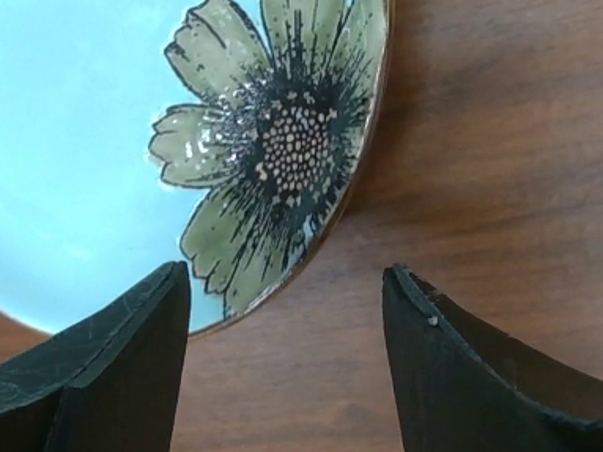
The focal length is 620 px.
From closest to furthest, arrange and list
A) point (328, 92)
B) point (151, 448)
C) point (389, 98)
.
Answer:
point (151, 448)
point (328, 92)
point (389, 98)

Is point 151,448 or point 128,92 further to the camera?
point 128,92

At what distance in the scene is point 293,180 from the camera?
0.171m

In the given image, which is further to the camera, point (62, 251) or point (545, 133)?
point (62, 251)

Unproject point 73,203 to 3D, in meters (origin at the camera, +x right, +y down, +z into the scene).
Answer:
(-0.078, -0.008, 0.209)

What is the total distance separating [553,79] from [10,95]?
0.176 meters

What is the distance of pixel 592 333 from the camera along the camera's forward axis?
7.46 inches

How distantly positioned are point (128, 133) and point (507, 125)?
11.8 centimetres

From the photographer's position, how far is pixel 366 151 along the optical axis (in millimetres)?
153

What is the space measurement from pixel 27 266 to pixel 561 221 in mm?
176

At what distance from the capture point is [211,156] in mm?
187

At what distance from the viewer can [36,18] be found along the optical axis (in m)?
0.200

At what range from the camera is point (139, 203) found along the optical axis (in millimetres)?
200

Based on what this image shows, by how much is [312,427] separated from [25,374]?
0.519 ft

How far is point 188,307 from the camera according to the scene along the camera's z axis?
0.147 meters

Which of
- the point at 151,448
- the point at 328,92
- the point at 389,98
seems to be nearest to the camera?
the point at 151,448

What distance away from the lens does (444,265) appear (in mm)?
198

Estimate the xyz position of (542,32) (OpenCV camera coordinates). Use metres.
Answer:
(0.068, -0.055, 0.174)

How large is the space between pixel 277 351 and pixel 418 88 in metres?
0.103

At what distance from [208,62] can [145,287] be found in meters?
0.083

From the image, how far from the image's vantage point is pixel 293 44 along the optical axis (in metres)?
0.166

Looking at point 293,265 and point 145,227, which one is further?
point 145,227

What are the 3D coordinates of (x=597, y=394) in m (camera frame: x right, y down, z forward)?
(0.036, 0.020, 0.076)
